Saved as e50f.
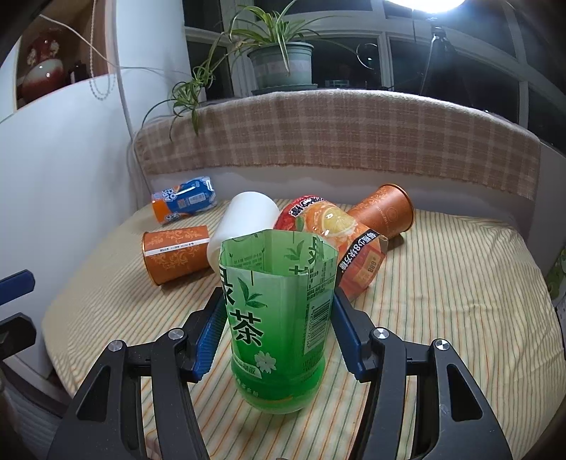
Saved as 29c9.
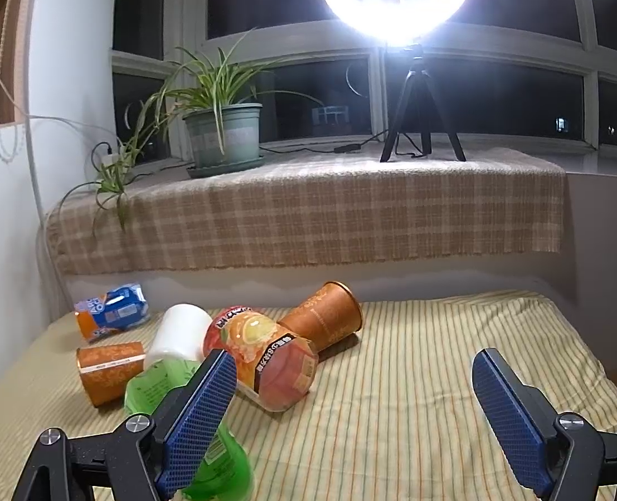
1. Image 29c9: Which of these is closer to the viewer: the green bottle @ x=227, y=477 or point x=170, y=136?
The green bottle @ x=227, y=477 is closer to the camera.
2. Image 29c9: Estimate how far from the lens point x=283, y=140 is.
It's 48.7 inches away.
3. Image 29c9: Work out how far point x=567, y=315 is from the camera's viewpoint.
It's about 18.8 inches away.
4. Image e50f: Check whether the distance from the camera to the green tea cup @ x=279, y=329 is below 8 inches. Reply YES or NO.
YES
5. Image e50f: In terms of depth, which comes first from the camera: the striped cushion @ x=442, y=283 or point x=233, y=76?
The striped cushion @ x=442, y=283 is in front.
